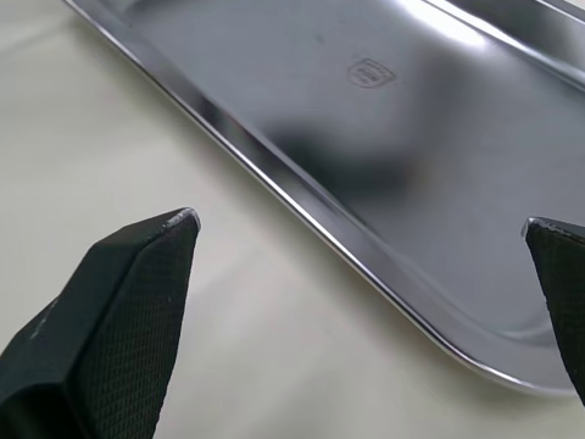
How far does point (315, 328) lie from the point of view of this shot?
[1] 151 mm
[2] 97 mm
[1]
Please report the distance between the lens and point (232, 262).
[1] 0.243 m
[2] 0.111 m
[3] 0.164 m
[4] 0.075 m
[3]
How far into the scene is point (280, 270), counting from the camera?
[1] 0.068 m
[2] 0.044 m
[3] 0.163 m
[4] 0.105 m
[3]
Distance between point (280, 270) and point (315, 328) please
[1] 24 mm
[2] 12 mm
[1]
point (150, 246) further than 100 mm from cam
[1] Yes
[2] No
[2]
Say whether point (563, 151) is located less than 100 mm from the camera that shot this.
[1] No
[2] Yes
[1]
